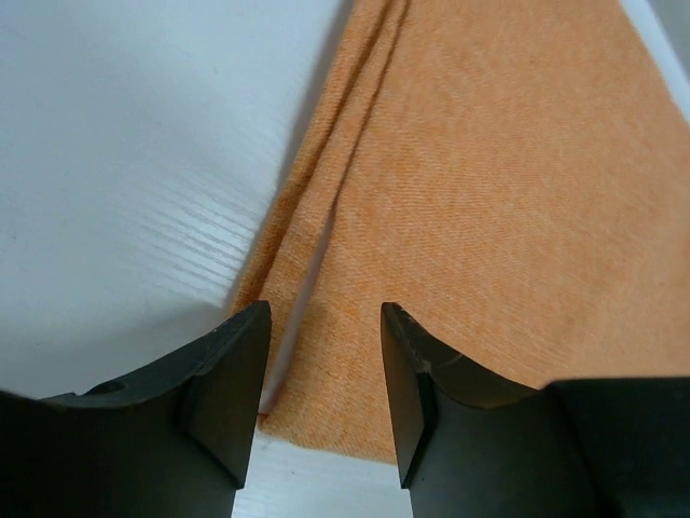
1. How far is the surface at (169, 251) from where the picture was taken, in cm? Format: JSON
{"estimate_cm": 15.6}
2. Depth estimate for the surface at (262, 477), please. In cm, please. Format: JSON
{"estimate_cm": 17.4}
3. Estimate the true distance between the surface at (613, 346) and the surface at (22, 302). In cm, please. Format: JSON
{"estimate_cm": 37.0}
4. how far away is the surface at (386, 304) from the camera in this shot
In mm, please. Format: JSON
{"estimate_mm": 142}
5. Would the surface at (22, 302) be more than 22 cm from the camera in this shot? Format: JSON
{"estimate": false}
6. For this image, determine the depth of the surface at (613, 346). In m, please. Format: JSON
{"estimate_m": 0.326}
